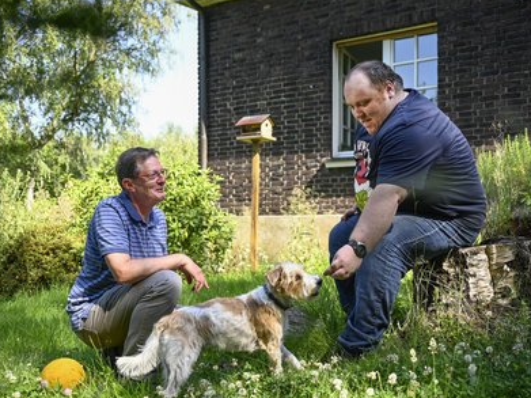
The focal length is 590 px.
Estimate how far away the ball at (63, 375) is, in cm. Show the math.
Edges: (41, 373), (86, 373)
Actual size: about 16.0 cm
Size in the image = 86 - 41 = 45 px
Distance from the camera = focal length * actual size / size in the image = 590 * 16.0 / 45 = 209.8 cm
